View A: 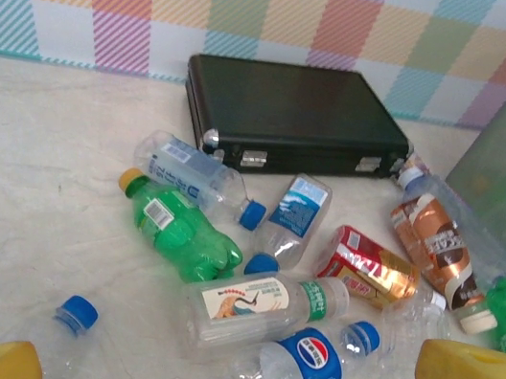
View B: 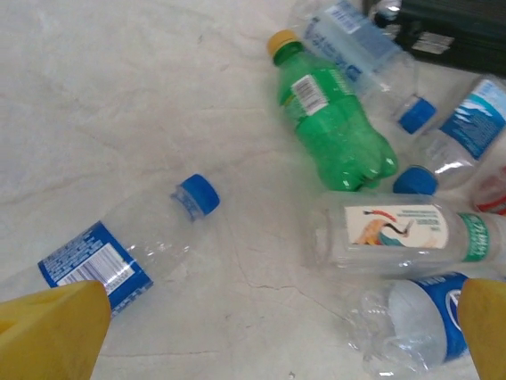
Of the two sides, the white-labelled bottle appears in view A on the left.
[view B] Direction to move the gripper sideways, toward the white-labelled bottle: right.
